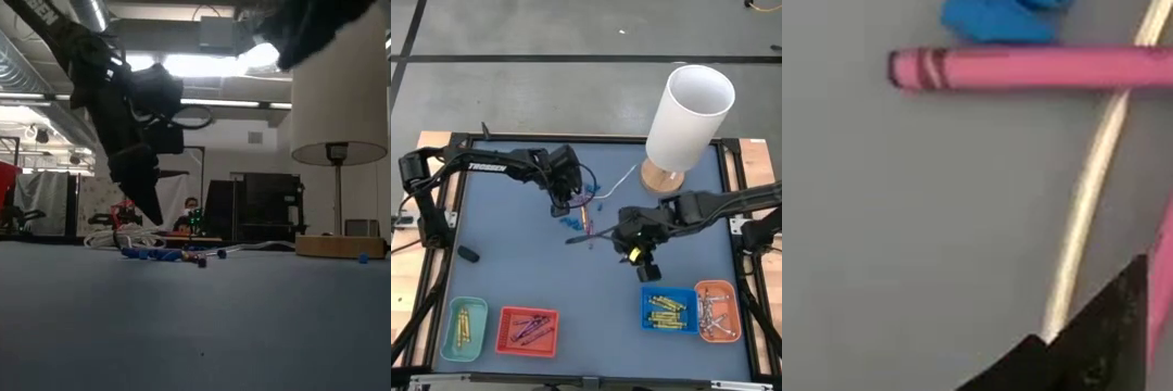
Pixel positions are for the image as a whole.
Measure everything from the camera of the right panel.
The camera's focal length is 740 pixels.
The range from the camera to the surface at (x=1094, y=260) is 149mm.
Seen from the camera, of the surface at (x=998, y=380) and the surface at (x=992, y=185) the further one is the surface at (x=992, y=185).
The surface at (x=1087, y=100) sits 151mm from the camera.
The surface at (x=794, y=69) has a depth from the camera of 167mm.
Seen from the camera, the surface at (x=896, y=189) lies at a depth of 160mm.
The z-distance from the camera to the surface at (x=894, y=253) is 159mm.
